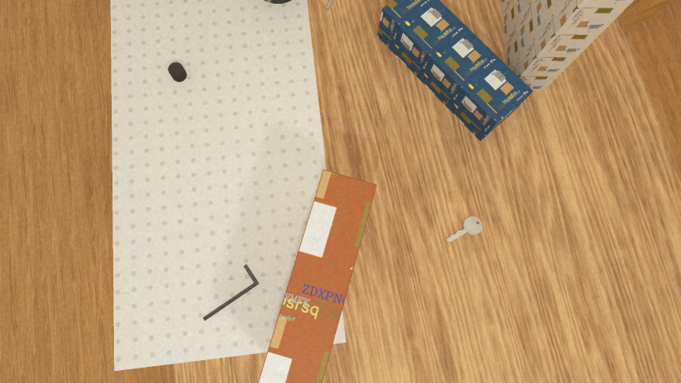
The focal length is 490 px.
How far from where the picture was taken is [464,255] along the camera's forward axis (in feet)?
2.128

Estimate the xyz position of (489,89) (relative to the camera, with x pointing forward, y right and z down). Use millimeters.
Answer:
(629, 192, -132)

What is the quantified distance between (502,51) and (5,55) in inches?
55.93

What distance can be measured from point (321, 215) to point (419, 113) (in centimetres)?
28.0

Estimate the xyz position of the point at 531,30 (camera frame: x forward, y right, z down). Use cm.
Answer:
(62.7, 24.6, -20.7)

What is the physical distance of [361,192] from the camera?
0.492 m

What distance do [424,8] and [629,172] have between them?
366mm

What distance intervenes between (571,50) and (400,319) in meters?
0.397

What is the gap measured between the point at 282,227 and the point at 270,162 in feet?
0.304

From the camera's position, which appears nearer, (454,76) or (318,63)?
(454,76)

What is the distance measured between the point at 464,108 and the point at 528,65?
9.7 cm

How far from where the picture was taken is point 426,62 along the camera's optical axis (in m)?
0.657

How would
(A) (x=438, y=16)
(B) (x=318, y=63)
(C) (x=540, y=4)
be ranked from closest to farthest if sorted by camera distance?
1. (C) (x=540, y=4)
2. (A) (x=438, y=16)
3. (B) (x=318, y=63)

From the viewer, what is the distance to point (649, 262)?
2.143ft

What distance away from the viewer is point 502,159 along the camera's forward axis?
68.1 cm

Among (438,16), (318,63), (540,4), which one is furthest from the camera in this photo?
(318,63)

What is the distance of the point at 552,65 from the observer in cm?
63.5

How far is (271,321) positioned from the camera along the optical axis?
0.622 m

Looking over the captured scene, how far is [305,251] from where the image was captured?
1.564ft

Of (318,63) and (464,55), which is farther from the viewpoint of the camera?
(318,63)

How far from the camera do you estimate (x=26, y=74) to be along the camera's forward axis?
4.636 feet

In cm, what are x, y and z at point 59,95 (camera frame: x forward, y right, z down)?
(140.1, -80.8, -27.6)

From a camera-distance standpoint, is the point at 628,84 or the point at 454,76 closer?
the point at 454,76
